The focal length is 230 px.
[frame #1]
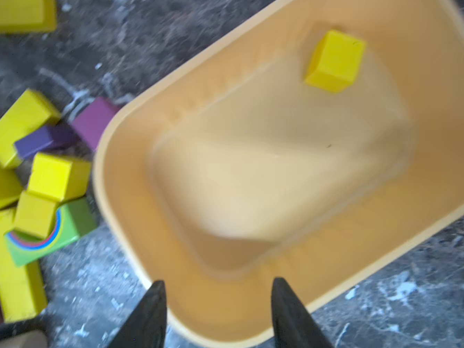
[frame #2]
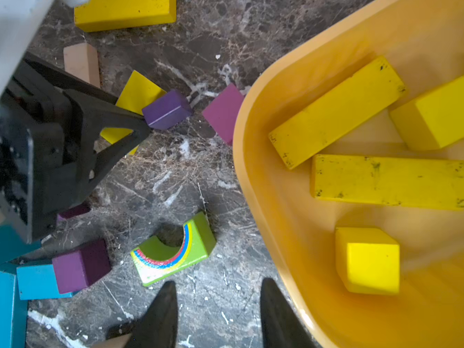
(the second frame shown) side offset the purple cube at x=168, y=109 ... 38 mm to the left
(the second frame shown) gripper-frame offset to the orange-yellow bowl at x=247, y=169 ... 15 mm to the right, 26 mm up, 49 mm forward
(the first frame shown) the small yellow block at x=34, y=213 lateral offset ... 149 mm to the left
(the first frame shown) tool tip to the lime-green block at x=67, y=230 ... 153 mm
